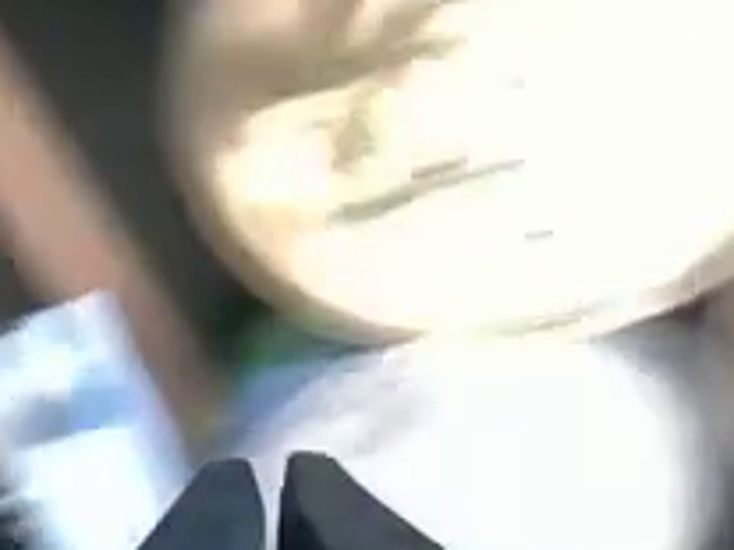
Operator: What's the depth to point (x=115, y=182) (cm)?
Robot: 20.4 centimeters
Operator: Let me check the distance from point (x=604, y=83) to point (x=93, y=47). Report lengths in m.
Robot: 0.082 meters
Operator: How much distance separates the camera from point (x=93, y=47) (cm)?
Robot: 19.3 centimeters
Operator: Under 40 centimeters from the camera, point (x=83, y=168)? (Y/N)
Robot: Y
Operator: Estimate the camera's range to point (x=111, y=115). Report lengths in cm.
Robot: 19.8 centimeters
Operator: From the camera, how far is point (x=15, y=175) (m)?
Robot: 0.200 meters
